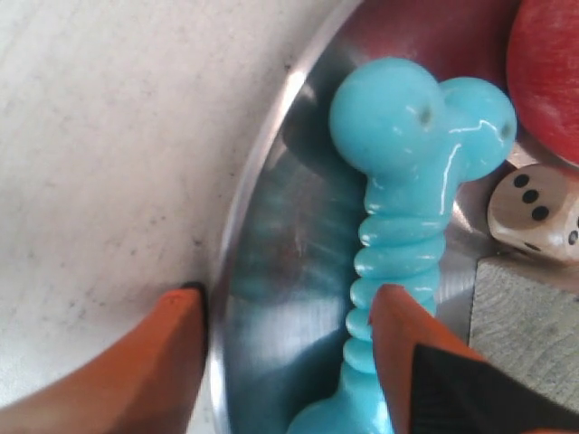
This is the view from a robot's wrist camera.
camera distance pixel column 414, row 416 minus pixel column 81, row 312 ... -2.3 centimeters
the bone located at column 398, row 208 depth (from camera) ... 11.6 centimeters
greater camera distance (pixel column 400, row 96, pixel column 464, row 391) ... Pixel column 400, row 96
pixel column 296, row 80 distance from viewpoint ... 11.4 centimeters
